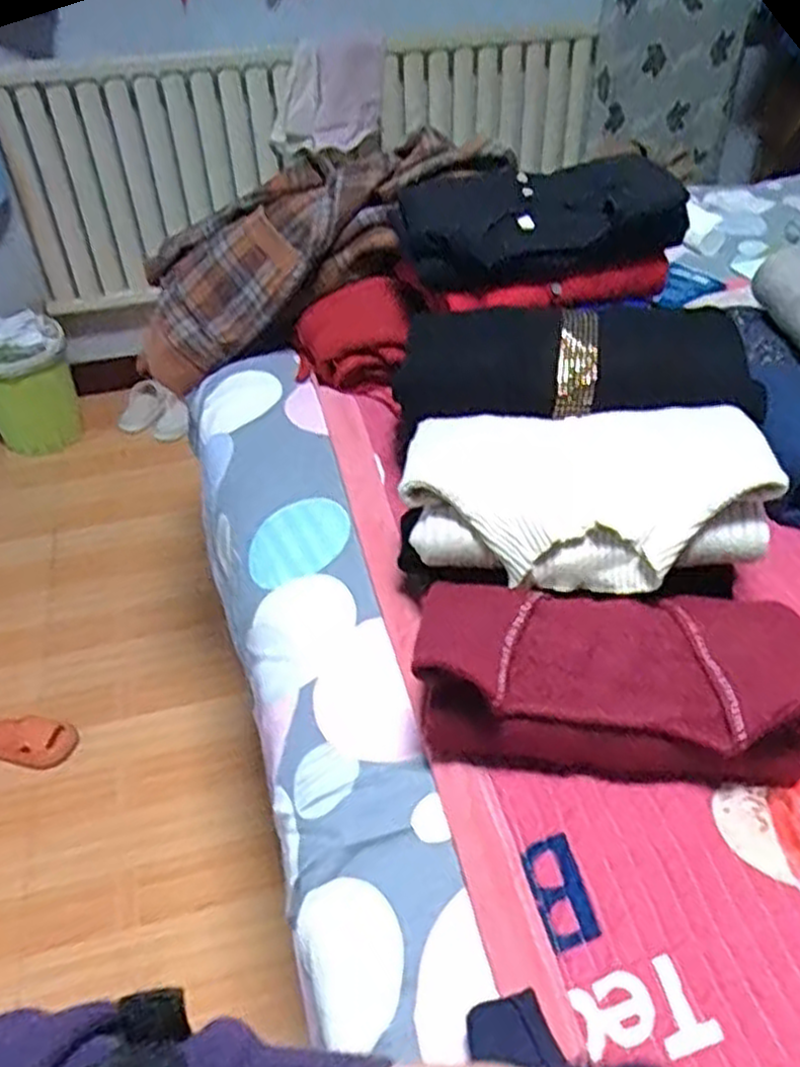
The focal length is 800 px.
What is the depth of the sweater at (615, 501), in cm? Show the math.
Opposite edges: (400, 496), (787, 481)
Real span ≈ 29.3 cm
Span in pixels = √((787 − 400)² + (496 − 481)²) = 387 px
Distance = focal length × real span ÷ span in pixels = 800 × 29.3 ÷ 387 = 60.6 cm
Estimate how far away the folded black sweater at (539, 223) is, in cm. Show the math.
Opposite edges: (397, 240), (688, 203)
Real span ≈ 29.9 cm
Span in pixels = √((688 − 397)² + (240 − 203)²) = 293 px
Distance = focal length × real span ÷ span in pixels = 800 × 29.9 ÷ 293 = 81.6 cm
